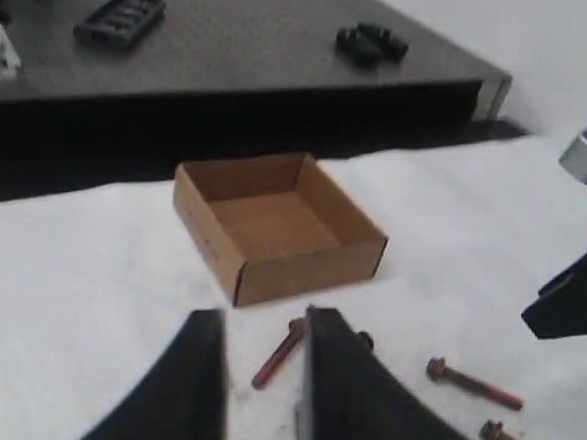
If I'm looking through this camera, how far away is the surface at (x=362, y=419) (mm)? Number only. 82
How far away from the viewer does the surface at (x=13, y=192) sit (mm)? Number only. 558
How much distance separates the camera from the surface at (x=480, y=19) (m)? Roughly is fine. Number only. 0.96
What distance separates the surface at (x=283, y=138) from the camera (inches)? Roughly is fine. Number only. 30
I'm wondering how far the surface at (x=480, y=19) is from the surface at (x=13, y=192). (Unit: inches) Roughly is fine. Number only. 29
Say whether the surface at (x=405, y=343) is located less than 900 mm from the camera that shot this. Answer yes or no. Yes.
